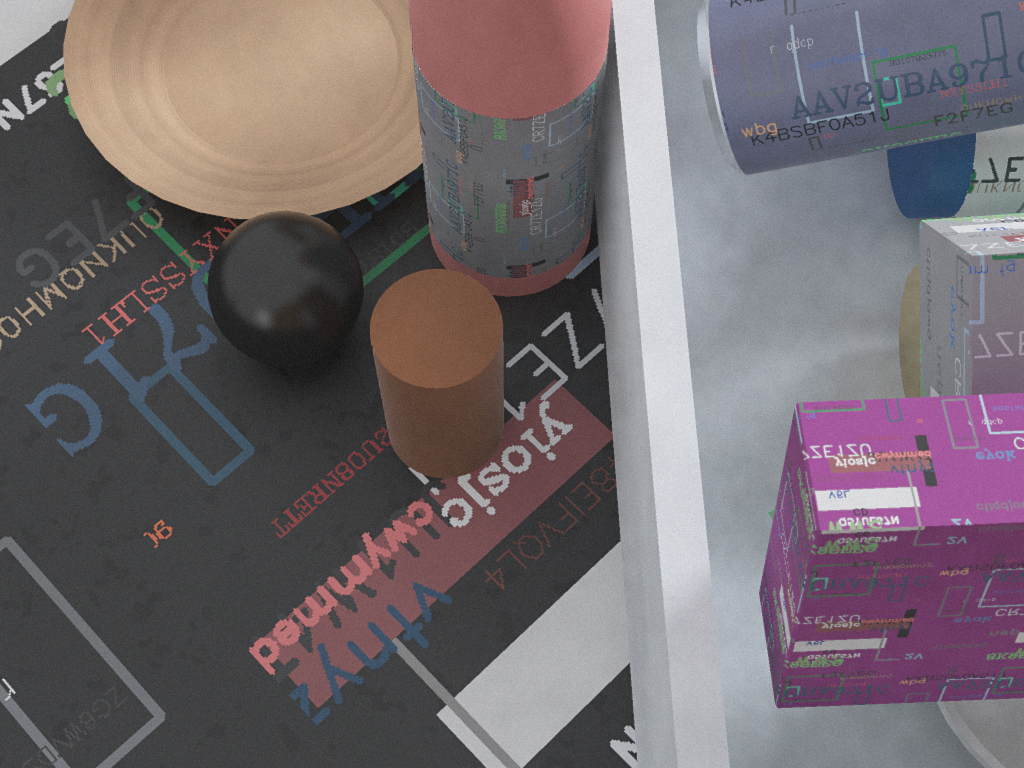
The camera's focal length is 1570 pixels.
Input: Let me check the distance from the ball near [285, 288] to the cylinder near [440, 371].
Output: The straight-line distance between the ball near [285, 288] and the cylinder near [440, 371] is 0.077 m.
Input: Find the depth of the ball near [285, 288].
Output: The distance from the camera to the ball near [285, 288] is 0.547 m.
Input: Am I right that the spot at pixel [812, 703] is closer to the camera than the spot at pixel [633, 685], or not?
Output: Yes
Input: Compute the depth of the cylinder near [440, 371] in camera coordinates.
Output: The distance from the camera to the cylinder near [440, 371] comes out to 0.504 m.
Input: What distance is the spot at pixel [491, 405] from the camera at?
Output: The spot at pixel [491, 405] appears at a camera distance of 0.537 m.
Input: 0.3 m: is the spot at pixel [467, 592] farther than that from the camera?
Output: Yes
